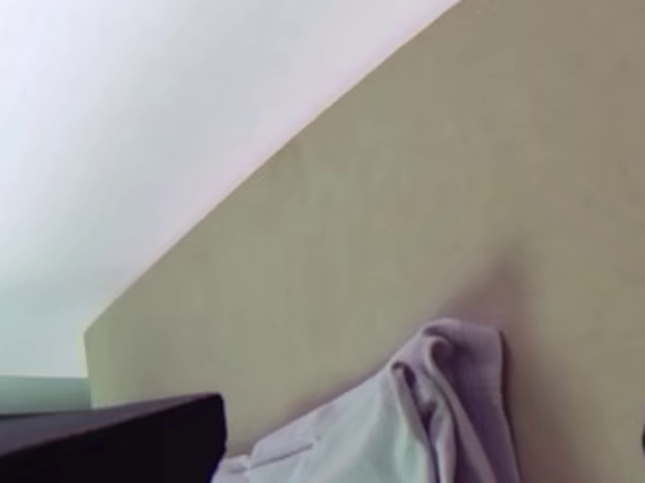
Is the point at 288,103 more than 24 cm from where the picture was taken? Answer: Yes
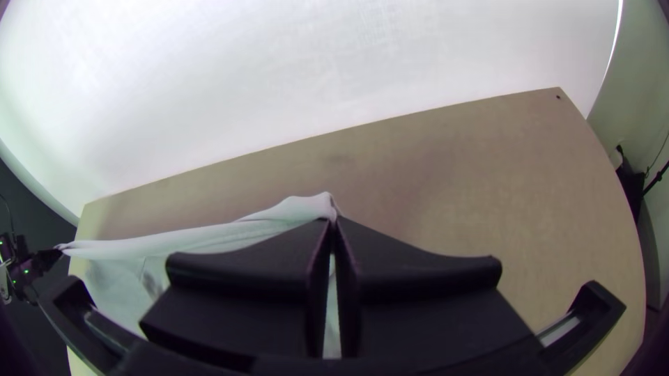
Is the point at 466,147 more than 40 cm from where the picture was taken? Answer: No
